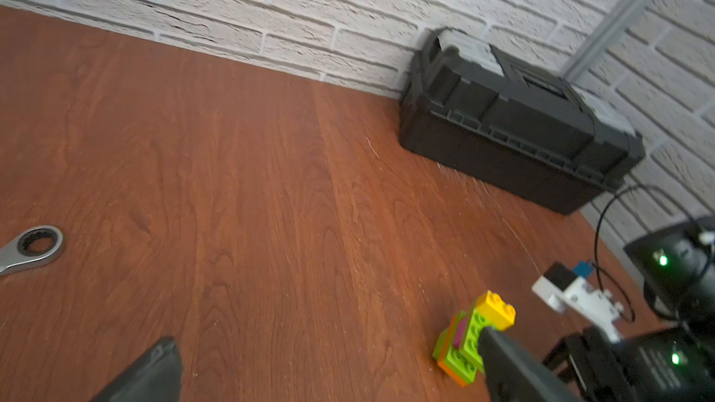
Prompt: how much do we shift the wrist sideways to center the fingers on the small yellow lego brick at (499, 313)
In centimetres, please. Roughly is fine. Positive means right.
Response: +16

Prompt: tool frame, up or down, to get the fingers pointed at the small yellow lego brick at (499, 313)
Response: down

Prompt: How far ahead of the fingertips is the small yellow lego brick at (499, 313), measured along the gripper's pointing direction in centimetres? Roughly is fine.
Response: 15

